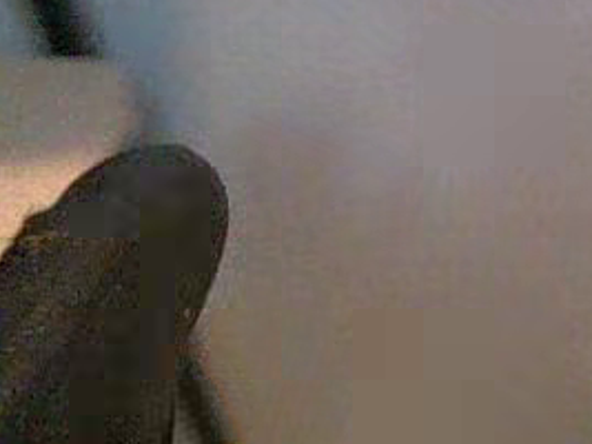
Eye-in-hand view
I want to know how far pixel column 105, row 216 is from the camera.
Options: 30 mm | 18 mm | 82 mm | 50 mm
82 mm
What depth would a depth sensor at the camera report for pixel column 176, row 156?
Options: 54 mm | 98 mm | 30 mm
98 mm
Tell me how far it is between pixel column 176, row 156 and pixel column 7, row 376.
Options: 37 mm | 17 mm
37 mm
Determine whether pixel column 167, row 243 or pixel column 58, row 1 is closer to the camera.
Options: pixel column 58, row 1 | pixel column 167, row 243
pixel column 167, row 243
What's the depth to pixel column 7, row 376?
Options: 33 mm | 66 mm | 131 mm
66 mm
